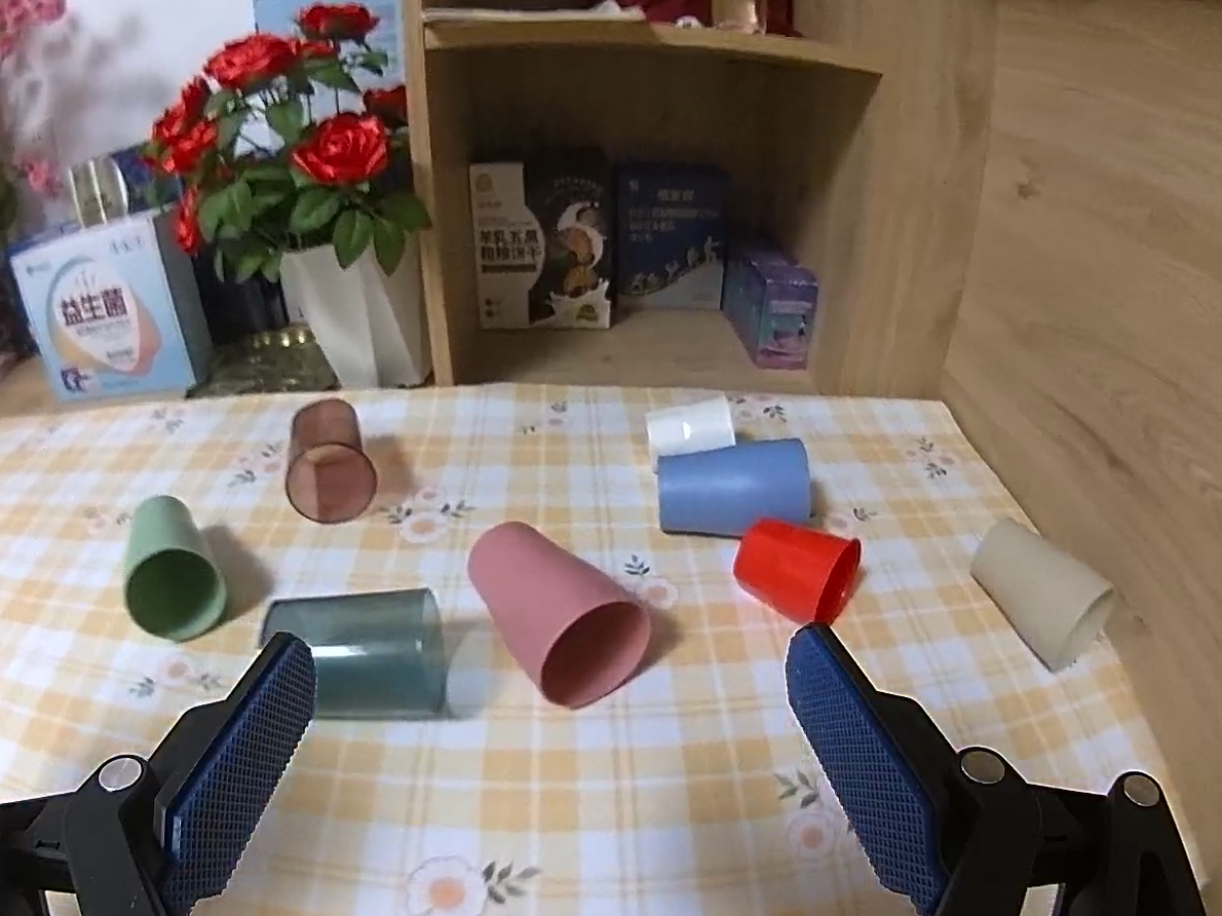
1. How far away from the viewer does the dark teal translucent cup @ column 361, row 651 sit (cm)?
About 30.0 cm.
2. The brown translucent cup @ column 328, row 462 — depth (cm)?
About 44.6 cm.
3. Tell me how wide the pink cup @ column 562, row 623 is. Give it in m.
About 0.065 m.
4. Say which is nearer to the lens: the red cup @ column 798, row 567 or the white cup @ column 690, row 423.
The red cup.
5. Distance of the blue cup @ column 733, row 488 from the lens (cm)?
About 41.4 cm.
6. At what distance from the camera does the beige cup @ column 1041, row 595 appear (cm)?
About 31.7 cm.
